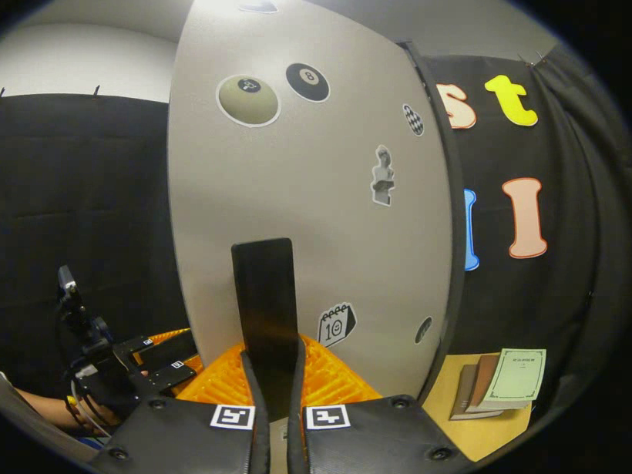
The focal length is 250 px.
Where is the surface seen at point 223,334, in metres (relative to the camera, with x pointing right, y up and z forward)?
(-0.051, -0.064, 0.123)

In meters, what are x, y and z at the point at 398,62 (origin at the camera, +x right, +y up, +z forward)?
(0.141, 0.296, 0.271)

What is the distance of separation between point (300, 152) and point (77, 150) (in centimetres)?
85.0

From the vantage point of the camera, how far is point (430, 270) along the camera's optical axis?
0.29 m

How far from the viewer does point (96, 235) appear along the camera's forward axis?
0.54 meters

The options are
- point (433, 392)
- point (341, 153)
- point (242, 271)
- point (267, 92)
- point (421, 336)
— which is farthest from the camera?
point (433, 392)

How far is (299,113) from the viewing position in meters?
0.16

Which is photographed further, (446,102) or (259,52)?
(446,102)

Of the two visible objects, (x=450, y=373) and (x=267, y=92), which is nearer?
(x=267, y=92)

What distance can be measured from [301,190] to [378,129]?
125 millimetres

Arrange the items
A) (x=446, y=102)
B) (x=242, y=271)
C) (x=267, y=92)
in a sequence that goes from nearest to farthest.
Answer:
(x=242, y=271) < (x=267, y=92) < (x=446, y=102)

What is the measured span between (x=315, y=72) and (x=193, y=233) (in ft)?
0.59

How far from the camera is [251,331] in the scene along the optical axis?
11.3cm

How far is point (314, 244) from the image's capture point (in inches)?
6.63

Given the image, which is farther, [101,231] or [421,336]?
[101,231]

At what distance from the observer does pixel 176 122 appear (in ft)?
0.34

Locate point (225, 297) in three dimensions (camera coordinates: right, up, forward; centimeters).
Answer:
(-4.9, -3.8, 12.6)

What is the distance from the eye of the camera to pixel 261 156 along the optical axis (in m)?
0.14

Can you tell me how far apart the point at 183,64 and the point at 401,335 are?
1.177ft

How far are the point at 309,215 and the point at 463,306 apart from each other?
0.86m

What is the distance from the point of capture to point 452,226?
32.9cm

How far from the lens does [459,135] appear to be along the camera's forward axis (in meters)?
0.72

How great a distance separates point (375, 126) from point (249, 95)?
0.13 metres
